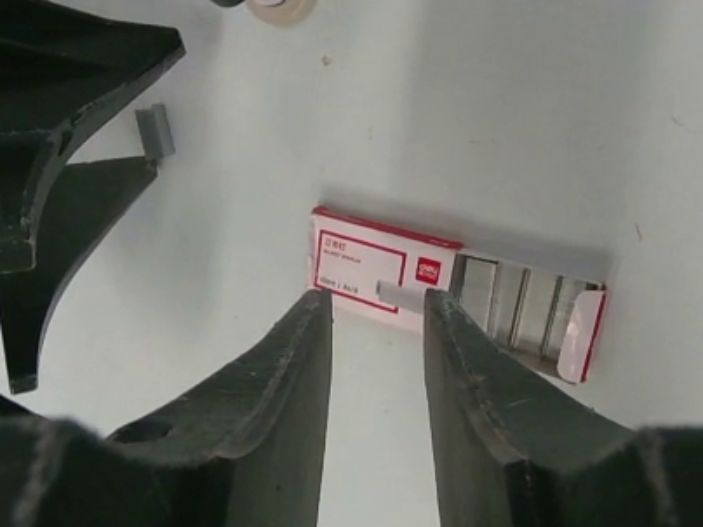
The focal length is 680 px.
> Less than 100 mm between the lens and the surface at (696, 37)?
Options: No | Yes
No
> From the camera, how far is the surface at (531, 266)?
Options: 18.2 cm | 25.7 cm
25.7 cm
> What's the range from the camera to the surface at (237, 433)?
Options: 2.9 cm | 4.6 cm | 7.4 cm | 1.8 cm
7.4 cm
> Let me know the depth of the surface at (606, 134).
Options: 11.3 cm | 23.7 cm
23.7 cm
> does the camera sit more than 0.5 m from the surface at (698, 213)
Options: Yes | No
No
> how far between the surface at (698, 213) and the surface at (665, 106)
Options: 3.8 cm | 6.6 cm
3.8 cm
